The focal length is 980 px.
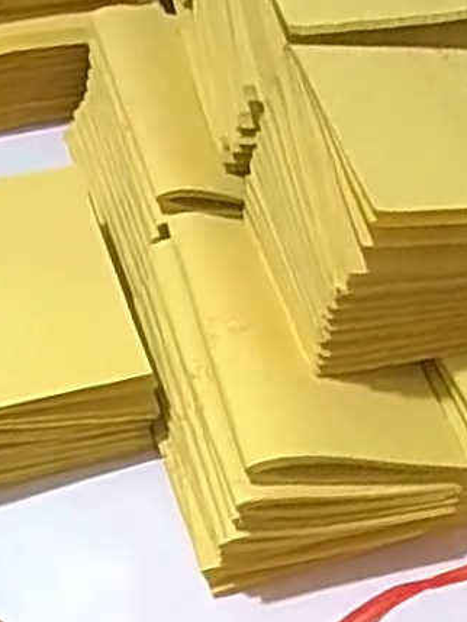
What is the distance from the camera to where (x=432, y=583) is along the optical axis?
495mm

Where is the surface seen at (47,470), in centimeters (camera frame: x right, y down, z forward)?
(-9.9, 8.5, 51.3)

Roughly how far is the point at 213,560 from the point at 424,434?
0.386 feet

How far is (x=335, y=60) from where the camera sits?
0.45m

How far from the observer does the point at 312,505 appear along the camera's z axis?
432 mm

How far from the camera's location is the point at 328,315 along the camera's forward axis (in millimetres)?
419

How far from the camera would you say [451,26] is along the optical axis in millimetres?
466

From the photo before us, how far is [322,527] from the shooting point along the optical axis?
0.45 metres

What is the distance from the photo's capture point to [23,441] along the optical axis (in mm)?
482

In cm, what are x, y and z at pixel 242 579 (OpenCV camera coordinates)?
(0.5, 13.5, 48.3)

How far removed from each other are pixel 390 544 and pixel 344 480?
0.08m

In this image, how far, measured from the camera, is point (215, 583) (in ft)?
1.57

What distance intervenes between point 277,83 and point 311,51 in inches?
0.91

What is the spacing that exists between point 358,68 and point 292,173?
55mm

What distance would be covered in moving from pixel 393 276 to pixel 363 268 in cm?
1.6

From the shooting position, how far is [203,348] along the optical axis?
0.45 meters

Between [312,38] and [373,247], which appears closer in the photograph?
[373,247]

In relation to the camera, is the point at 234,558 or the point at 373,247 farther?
the point at 234,558

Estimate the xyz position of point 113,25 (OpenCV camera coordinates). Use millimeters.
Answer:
(-75, -177, 627)

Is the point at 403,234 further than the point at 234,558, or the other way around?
the point at 234,558

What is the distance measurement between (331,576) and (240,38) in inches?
10.85
